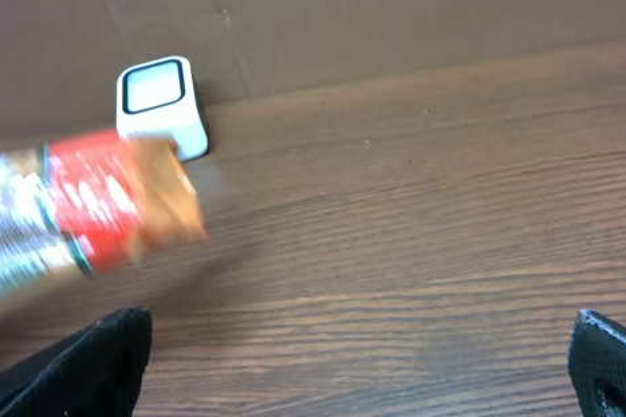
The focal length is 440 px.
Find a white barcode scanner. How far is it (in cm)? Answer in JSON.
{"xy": [160, 106], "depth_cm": 49.5}
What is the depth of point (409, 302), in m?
0.301
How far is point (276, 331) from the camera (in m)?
0.299
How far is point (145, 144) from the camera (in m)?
0.253
